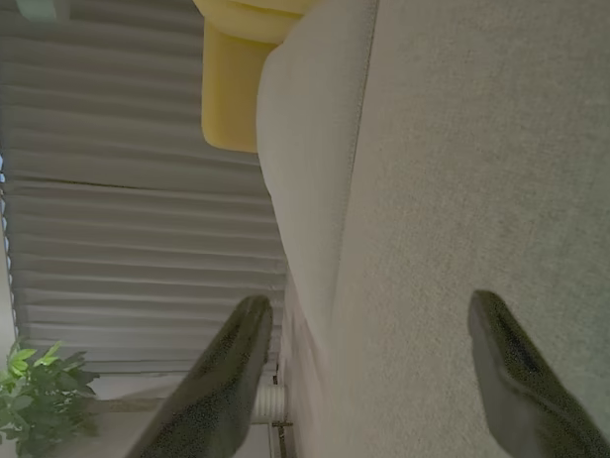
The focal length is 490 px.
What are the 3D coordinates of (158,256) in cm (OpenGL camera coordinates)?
(-111.2, -21.7, -390.2)

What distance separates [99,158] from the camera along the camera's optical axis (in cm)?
368.0

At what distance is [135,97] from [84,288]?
1.50 m

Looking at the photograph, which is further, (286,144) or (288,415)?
(288,415)

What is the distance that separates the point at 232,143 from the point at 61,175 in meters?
1.51

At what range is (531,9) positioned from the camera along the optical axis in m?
0.16

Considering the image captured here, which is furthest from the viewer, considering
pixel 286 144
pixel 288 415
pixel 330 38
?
pixel 288 415

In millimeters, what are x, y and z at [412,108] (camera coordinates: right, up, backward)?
(57, 64, -260)

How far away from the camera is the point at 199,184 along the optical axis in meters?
3.79

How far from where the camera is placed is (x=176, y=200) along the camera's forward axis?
380.4 centimetres

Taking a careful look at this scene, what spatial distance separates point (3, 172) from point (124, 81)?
3.484ft

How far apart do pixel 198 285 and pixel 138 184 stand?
879mm

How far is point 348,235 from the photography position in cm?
39.7

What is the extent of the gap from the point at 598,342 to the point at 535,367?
0.183 feet

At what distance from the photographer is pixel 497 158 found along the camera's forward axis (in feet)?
0.56

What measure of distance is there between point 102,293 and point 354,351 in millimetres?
3975

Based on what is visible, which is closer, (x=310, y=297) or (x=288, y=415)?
(x=310, y=297)

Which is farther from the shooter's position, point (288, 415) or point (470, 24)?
point (288, 415)

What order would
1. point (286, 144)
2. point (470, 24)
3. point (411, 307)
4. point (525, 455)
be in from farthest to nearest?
point (286, 144) > point (411, 307) > point (470, 24) > point (525, 455)

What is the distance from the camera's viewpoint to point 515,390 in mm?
75

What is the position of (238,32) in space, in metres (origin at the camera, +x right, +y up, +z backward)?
(-0.302, 0.907, -2.390)

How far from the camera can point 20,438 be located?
3.15 metres

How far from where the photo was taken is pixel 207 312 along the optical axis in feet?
13.32
